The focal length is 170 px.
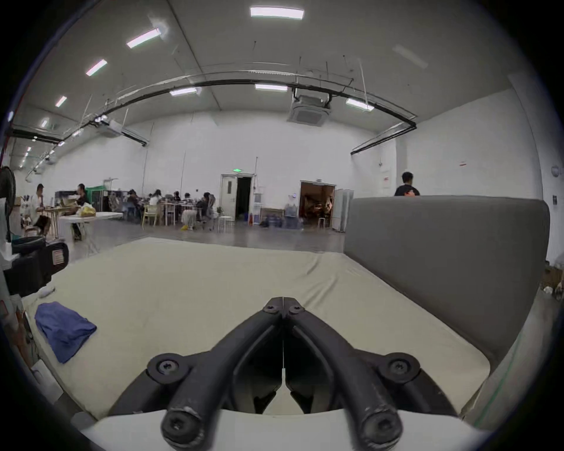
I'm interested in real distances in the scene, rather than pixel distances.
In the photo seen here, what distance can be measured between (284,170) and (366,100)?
4585 millimetres

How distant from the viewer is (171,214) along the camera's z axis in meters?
4.911

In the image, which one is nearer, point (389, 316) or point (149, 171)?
point (389, 316)

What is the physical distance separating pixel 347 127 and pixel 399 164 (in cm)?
309.5

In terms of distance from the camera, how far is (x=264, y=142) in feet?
22.357

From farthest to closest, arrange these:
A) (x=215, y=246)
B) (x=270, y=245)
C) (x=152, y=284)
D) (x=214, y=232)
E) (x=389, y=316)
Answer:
(x=214, y=232)
(x=270, y=245)
(x=215, y=246)
(x=152, y=284)
(x=389, y=316)

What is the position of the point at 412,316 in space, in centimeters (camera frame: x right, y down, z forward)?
(53.7, 37.3, 47.7)

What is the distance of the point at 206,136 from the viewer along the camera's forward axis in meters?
6.508

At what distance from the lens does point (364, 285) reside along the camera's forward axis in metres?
0.798

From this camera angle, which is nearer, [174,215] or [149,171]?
[174,215]

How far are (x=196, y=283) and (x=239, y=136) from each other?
7.497 metres

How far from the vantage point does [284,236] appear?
5.075 m

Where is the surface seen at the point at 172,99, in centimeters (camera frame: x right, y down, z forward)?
(-477.0, -548.0, 485.4)

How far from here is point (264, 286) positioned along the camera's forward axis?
0.765m

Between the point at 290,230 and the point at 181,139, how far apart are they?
6.744m

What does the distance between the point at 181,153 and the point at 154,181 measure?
6.584 ft

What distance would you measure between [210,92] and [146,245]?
21.872 ft

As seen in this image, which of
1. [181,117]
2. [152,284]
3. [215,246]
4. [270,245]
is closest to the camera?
[152,284]

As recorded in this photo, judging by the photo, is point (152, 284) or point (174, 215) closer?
point (152, 284)

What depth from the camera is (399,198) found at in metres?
0.769

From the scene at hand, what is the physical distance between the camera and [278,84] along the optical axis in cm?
292.0

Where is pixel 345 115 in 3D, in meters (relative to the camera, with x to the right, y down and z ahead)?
(2.916, -5.004, 6.197)

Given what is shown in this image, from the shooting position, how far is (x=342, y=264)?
1.146 meters
